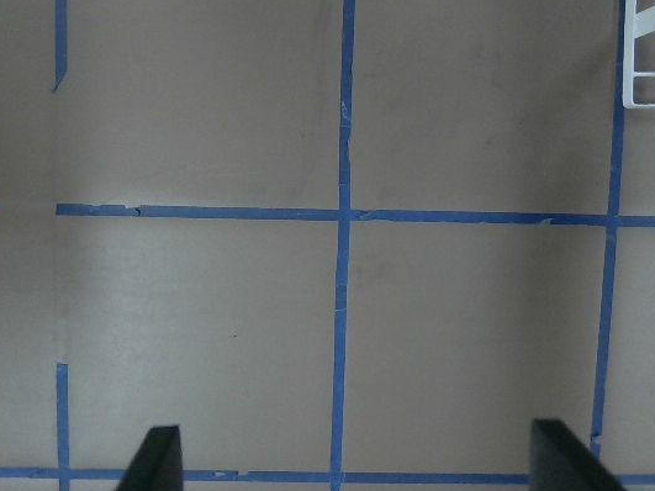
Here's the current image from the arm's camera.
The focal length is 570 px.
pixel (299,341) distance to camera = 0.512 meters
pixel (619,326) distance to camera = 0.522 meters
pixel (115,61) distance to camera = 0.475 meters
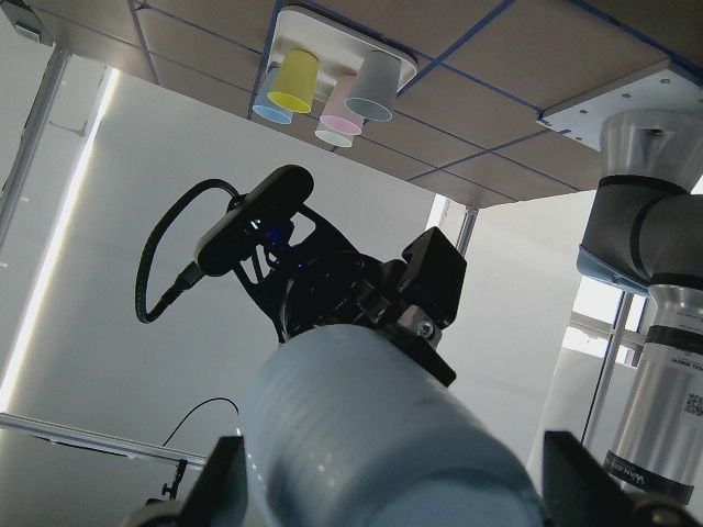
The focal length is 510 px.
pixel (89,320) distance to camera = 2.159 meters
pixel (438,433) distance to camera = 0.119 meters
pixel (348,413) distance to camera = 0.126 meters
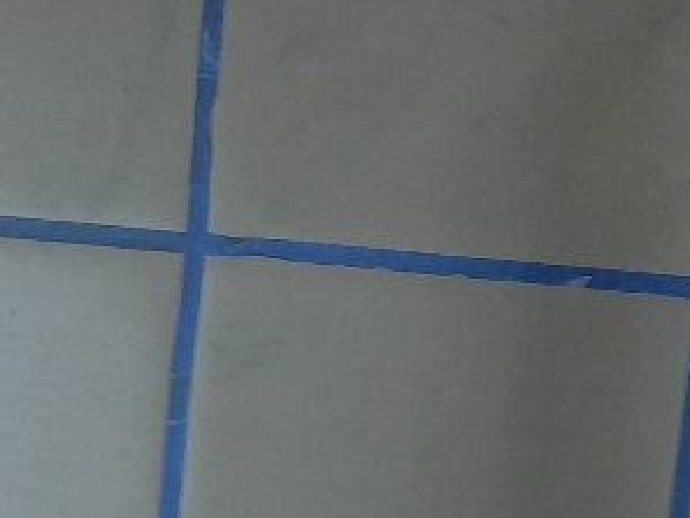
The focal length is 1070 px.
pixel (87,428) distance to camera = 0.511 meters
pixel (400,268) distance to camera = 0.497 meters
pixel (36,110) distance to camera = 0.496 meters
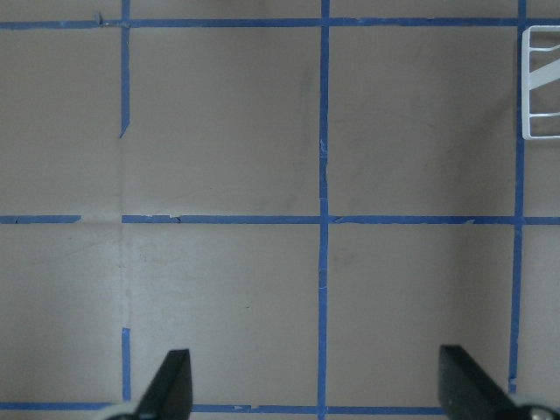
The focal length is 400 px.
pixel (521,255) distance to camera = 0.497 meters
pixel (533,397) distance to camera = 0.504 meters
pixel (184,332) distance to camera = 0.507 meters
